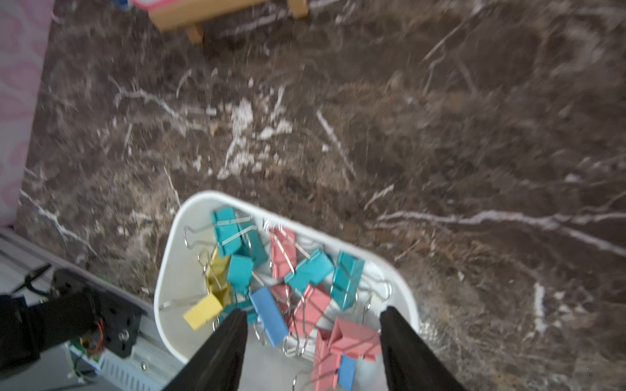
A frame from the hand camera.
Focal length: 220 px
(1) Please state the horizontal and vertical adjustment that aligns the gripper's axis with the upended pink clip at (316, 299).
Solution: right: 0.5 centimeters / down: 10.2 centimeters
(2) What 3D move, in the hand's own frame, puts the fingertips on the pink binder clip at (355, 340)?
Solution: right: 4.1 centimeters / down: 11.7 centimeters / forward: 6.6 centimeters
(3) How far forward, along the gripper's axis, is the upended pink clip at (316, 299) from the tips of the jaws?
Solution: 9.6 centimeters
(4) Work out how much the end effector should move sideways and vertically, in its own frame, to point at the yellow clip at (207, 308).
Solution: left: 10.6 centimeters / down: 10.7 centimeters
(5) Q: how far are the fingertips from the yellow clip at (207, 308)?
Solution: 17.5 centimeters
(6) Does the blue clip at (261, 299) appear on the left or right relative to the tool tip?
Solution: left
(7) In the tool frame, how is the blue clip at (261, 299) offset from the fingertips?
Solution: left: 5.0 centimeters / down: 9.5 centimeters / forward: 9.0 centimeters
